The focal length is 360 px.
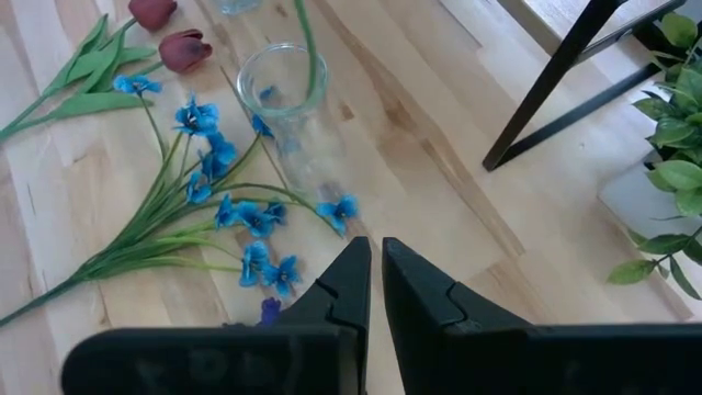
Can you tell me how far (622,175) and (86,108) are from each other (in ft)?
1.532

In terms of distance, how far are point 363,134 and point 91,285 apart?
0.264 meters

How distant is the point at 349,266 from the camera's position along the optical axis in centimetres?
8.3

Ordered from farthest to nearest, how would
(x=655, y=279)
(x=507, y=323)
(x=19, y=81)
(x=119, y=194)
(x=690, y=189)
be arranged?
(x=19, y=81)
(x=119, y=194)
(x=655, y=279)
(x=690, y=189)
(x=507, y=323)

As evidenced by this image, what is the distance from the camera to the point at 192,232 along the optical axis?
0.297m

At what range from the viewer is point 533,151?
0.307 metres

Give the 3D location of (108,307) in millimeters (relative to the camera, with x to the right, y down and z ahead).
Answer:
(-197, 93, 288)

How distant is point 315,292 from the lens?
7.0 centimetres

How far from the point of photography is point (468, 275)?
0.279 metres

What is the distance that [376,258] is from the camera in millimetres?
288

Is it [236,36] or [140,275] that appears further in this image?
[236,36]

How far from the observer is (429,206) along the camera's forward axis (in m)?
0.298

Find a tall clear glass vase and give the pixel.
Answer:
(283,81)

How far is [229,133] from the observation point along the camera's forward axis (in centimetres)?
33.2

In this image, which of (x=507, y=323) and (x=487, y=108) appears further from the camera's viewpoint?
(x=487, y=108)

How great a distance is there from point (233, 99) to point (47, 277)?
0.726ft

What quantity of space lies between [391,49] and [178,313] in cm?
30.4

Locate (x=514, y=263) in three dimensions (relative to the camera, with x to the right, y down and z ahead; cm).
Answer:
(13.0, 5.5, 27.9)
